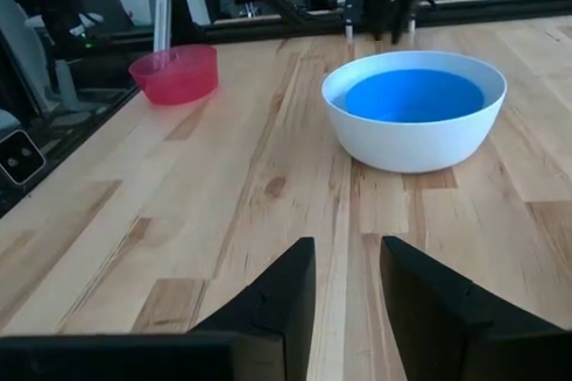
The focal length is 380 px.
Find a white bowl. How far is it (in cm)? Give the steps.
Position in the image: (407, 148)
Endpoints: (327, 111), (498, 111)
Span in pixels = 498 - 327 = 171 px
Actual span: about 13.5 cm
Distance = focal length * actual span / span in pixels = 380 * 13.5 / 171 = 30.0 cm
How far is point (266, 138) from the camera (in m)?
0.409
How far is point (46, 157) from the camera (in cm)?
40.4
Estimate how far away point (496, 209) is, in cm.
28.5
